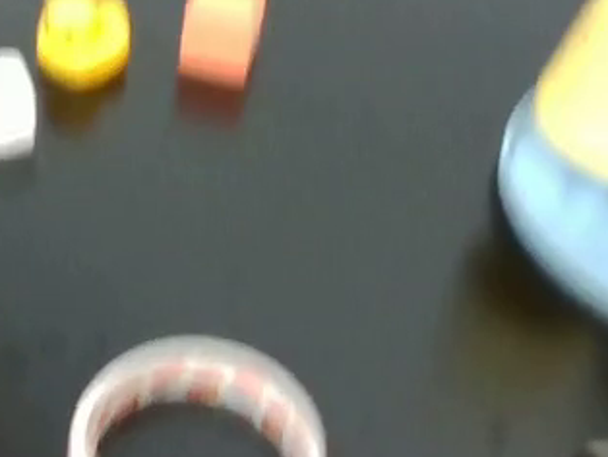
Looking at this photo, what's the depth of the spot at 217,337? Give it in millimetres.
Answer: The spot at 217,337 sits about 453 millimetres away.
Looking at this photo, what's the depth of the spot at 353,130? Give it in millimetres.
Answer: The spot at 353,130 sits about 550 millimetres away.
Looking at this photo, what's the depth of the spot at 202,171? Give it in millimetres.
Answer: The spot at 202,171 sits about 514 millimetres away.
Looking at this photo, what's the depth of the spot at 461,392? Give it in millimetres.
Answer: The spot at 461,392 sits about 459 millimetres away.
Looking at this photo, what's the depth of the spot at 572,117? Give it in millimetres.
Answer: The spot at 572,117 sits about 489 millimetres away.
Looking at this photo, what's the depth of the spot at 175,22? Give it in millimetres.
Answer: The spot at 175,22 sits about 583 millimetres away.
